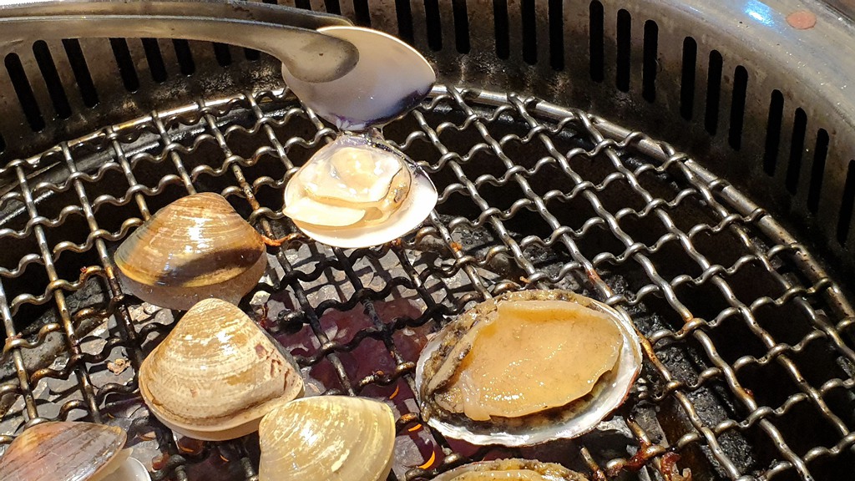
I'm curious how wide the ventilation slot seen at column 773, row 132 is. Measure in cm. 0.6 cm
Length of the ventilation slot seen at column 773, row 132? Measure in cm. 3.5 cm
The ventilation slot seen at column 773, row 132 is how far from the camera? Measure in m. 0.491 m
